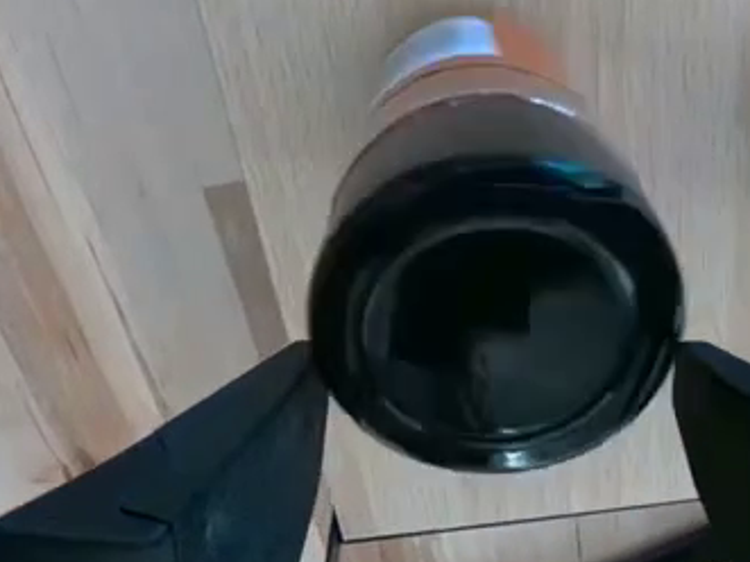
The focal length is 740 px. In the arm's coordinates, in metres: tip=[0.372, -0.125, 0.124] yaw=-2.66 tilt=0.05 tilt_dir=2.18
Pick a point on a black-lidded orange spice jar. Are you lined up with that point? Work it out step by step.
Black-lidded orange spice jar: at (495, 291)
Spot straight below the gripper: (506, 370)
Error right in the picture: about -0.003 m
Error up in the picture: about 0.018 m
Picture right, in the arm's axes = (cos(yaw), sin(yaw)) = (cos(-2.66), sin(-2.66)) = (-0.886, -0.463)
Picture up, in the arm's axes = (-sin(yaw), cos(yaw)) = (0.463, -0.886)
Move = error right * picture right + error up * picture up = -0.003 * (-0.886, -0.463) + 0.018 * (0.463, -0.886) = (0.011, -0.015) m
Goal = tip + move = (0.372, -0.125) + (0.011, -0.015) = (0.383, -0.140) m
Distance to move = sqrt(0.011^2 + (-0.015)^2) = 0.019 m
Lined up (within 0.02 m)? 0.019 < 0.02, so yes
